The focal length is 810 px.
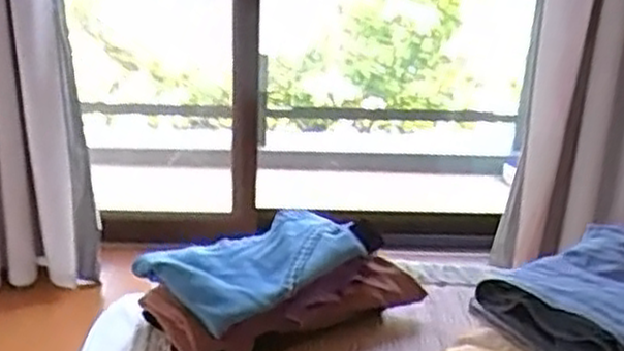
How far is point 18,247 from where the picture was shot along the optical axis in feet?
7.08

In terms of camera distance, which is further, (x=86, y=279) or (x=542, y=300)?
(x=86, y=279)

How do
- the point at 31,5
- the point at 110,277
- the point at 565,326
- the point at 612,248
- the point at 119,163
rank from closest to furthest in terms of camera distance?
1. the point at 565,326
2. the point at 612,248
3. the point at 31,5
4. the point at 110,277
5. the point at 119,163

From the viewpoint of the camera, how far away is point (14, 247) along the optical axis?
2153 millimetres

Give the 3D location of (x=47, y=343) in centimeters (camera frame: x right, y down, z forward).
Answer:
(-69.0, 43.7, 204.8)

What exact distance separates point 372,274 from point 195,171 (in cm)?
193.0

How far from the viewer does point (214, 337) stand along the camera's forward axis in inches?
35.44

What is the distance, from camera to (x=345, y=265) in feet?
3.23

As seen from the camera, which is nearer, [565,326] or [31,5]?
[565,326]

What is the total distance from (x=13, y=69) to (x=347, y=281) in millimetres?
1400

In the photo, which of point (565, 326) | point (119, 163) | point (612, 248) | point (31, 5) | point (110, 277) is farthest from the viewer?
point (119, 163)

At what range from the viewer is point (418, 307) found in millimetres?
1054

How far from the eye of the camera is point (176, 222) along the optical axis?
7.822 feet

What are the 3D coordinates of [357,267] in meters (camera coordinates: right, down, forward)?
(0.057, 0.115, 1.000)

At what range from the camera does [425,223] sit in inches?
104.53

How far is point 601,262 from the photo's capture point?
102.9cm

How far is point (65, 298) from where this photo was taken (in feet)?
7.02

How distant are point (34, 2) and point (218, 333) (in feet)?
4.50

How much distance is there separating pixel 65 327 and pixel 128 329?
44.38 inches

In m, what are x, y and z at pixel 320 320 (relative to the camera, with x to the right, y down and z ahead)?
(0.010, 0.175, 0.964)

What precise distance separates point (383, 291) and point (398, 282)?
43 millimetres

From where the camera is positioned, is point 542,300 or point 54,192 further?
point 54,192

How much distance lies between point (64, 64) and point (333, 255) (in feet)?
4.36
